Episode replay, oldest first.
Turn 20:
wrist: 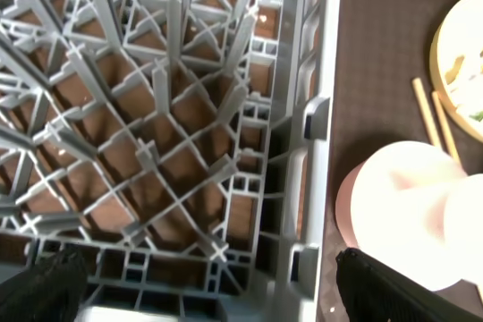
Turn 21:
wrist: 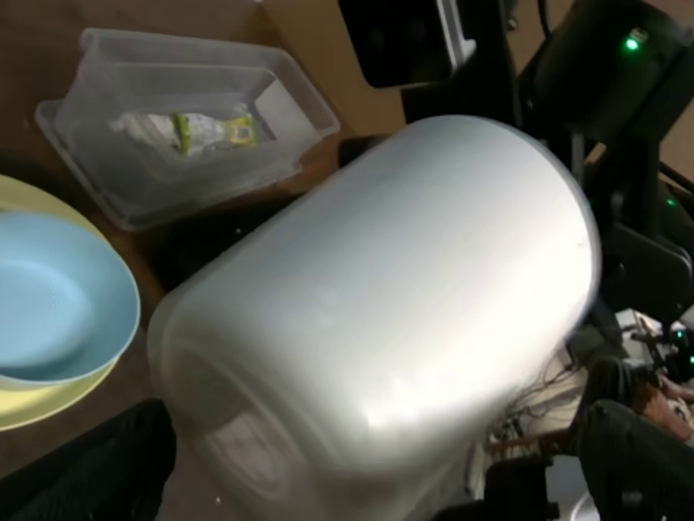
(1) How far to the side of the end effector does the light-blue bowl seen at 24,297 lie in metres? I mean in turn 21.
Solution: 0.242 to the left
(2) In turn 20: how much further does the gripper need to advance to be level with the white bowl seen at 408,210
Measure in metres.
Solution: 0.109
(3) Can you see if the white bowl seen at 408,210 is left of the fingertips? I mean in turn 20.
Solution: No
